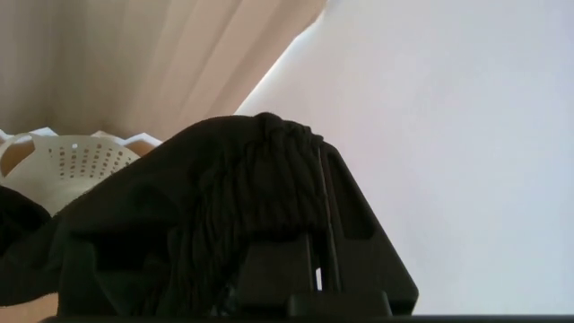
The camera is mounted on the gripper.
Of point (301, 101) and point (491, 29), which sits deeper in the scene?
Answer:
point (301, 101)
Distance between point (301, 101) and point (420, 53) please
[cm] Number only.
Answer:
41.6
Point (420, 53) vs point (30, 173), which is nearer the lens?
Answer:
point (420, 53)
Does point (431, 254) or point (218, 44) sit farther from the camera?
Answer:
point (218, 44)
